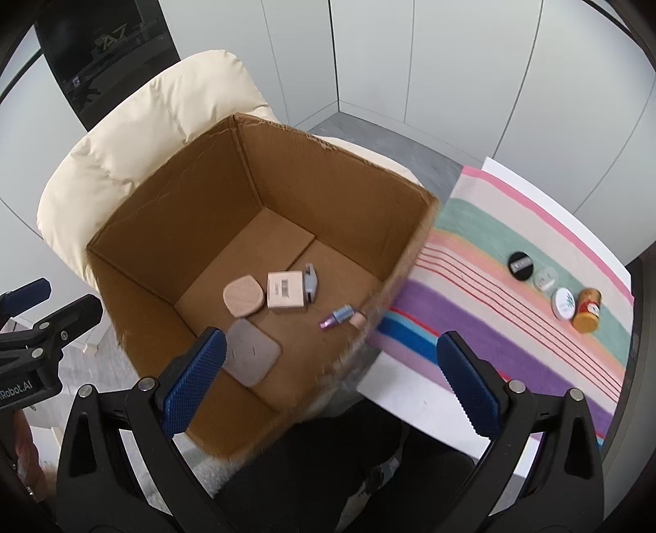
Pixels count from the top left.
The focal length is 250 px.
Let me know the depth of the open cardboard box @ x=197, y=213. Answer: It's about 13.7 inches away.
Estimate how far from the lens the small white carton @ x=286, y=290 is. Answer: Around 13.7 inches.
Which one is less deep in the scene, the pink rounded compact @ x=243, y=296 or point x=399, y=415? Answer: Going with point x=399, y=415.
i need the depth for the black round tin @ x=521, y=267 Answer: Roughly 12.9 inches from the viewpoint.
